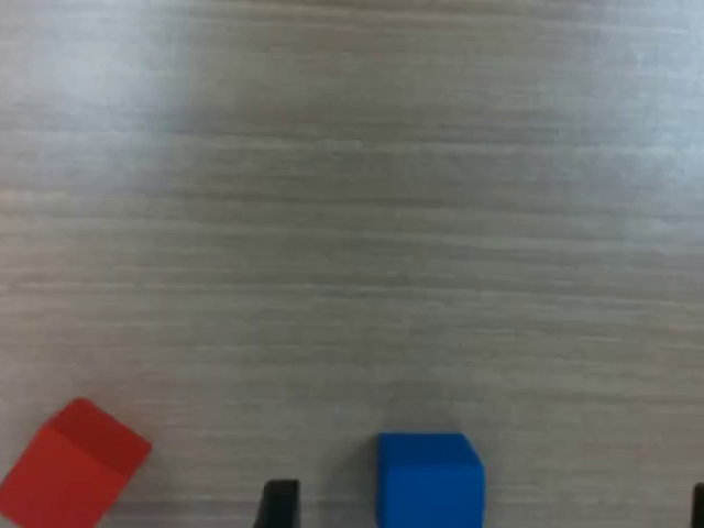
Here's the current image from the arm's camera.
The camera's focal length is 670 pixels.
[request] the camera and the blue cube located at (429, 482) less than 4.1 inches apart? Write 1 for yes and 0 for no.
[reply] 0
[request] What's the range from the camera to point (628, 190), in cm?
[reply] Around 19.7 centimetres
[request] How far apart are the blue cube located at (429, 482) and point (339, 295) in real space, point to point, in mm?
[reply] Around 57 millimetres
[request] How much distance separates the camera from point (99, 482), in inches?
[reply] Around 6.6 inches
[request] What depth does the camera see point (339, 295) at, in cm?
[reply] Around 19.5 centimetres
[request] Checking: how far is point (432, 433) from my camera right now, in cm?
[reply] Around 19.8 centimetres
